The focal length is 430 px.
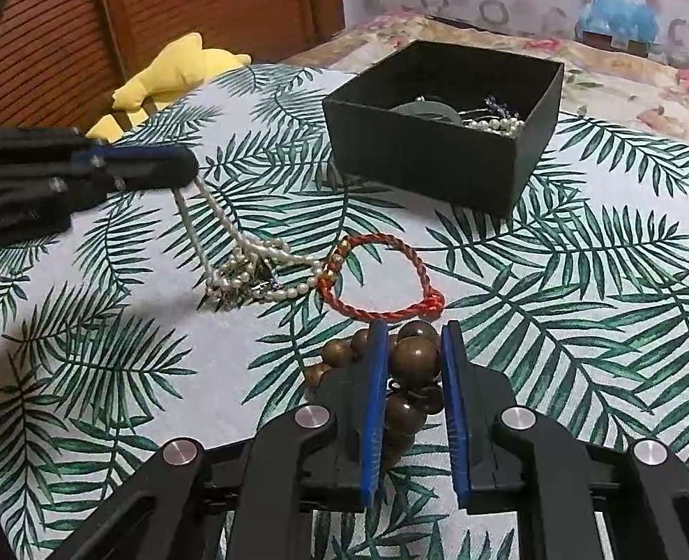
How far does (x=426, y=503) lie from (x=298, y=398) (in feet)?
0.24

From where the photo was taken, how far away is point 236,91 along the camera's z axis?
43.7 centimetres

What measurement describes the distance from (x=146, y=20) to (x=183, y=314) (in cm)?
95.9

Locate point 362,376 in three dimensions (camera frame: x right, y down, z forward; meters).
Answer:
(0.004, 0.022, 0.098)

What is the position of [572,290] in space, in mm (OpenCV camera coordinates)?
(114, 8, 195)

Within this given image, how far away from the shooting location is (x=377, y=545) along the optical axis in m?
0.14

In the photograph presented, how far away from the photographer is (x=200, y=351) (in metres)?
0.21

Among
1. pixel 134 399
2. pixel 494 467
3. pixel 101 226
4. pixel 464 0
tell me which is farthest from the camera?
pixel 464 0

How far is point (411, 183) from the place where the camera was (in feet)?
0.85

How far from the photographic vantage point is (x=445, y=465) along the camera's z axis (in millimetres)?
156

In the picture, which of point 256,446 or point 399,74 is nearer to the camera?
point 256,446

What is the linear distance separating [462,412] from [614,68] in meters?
1.33

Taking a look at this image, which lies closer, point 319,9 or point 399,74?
point 399,74

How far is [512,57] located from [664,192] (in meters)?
0.15

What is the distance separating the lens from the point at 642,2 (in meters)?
1.26

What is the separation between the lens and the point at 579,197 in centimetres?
23.8

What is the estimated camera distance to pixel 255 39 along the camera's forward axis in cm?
114.4

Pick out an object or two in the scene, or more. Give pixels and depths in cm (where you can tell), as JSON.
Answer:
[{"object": "pearl necklace", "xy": [250, 261]}, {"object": "red cord bracelet", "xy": [382, 282]}, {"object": "yellow plush toy", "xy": [172, 80], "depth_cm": 67.8}, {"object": "black open box", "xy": [444, 135], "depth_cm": 21.8}, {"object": "brown wooden bead bracelet", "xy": [416, 358]}]
